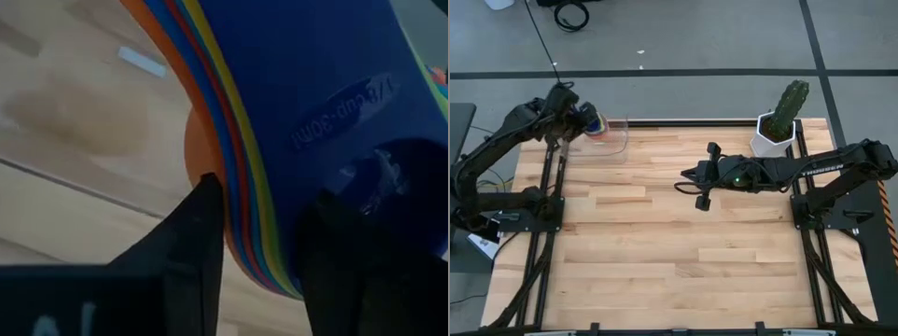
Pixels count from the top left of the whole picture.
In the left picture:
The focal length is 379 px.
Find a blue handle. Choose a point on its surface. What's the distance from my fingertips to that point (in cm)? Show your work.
Where the fingertips would meet: pixel (260, 196), depth ≈ 11.0 cm
Blue handle: pixel (340, 115), depth ≈ 8.5 cm
Forward = object depth - fingertip depth = 8.5 - 11.0 = -2.5 cm
Right of the fingertips ≈ 1.6 cm
Down from the fingertips ≈ -2.2 cm
Straight-line distance = √(forward² + right² + down²) = √((-2.5)² + 1.6² + (-2.2)²) = 3.7 cm
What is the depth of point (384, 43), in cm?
8.5
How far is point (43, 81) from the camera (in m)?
0.27
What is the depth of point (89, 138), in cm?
28.6
